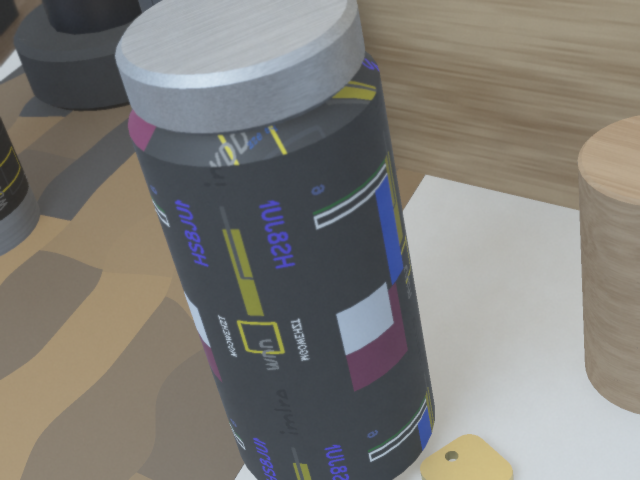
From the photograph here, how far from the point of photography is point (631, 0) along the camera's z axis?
314mm

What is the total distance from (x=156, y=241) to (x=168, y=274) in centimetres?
2.5

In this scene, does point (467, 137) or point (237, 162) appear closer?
point (237, 162)

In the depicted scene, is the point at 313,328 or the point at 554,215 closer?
the point at 313,328

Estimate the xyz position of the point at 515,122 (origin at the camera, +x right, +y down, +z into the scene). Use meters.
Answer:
(0.073, -0.044, 0.371)

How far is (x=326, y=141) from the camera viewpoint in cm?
21.8

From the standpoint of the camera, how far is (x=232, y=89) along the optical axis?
20.7 centimetres

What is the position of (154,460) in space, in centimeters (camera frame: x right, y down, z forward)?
(-5.2, 7.0, 31.6)

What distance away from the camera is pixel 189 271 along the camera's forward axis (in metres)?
0.246

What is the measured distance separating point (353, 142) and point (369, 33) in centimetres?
17.5

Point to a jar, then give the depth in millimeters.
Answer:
(285,228), 226 millimeters

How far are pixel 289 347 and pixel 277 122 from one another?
0.062 meters

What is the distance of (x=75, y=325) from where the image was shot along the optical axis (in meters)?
0.378

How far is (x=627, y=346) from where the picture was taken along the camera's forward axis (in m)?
0.280

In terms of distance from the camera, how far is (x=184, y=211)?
23.0cm

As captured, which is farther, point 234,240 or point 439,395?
point 439,395

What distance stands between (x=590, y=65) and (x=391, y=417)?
14.5 cm

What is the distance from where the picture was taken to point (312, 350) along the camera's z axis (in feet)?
0.815
